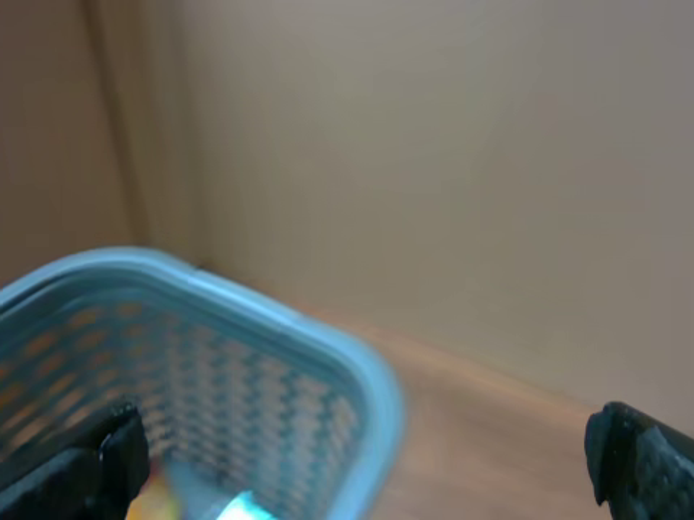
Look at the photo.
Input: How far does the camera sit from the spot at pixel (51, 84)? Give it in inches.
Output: 20.1 in.
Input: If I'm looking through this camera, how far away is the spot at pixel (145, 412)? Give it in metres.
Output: About 0.468 m.
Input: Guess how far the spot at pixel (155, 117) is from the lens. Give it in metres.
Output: 0.641 m.
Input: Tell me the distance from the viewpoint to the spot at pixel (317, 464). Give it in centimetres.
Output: The camera is 39.6 cm from the spot at pixel (317, 464).
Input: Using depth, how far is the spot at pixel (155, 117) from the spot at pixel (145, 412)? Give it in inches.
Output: Around 15.2 in.
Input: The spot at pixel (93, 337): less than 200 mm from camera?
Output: No
